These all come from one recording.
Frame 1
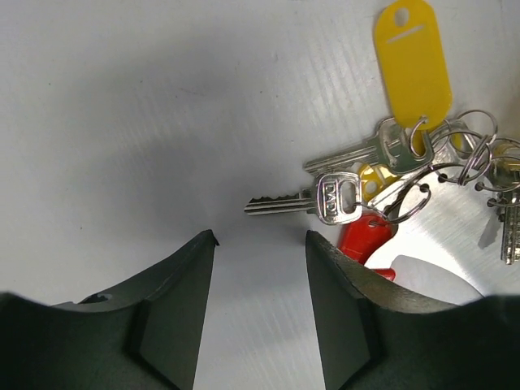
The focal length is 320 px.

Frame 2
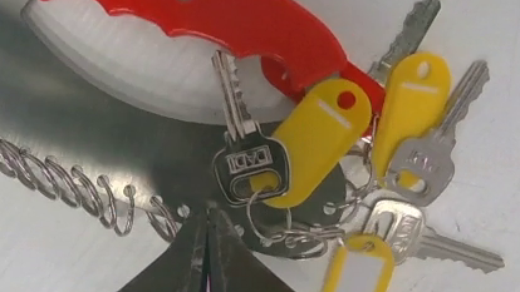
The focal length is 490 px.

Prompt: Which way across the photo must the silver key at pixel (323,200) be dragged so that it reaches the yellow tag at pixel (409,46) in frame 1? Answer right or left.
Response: right

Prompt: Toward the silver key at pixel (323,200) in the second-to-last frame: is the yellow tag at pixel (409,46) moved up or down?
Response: down

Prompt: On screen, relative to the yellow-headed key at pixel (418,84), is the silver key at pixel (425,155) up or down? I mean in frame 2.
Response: down

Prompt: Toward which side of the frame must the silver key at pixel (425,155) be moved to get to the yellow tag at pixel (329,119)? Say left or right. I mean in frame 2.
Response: left

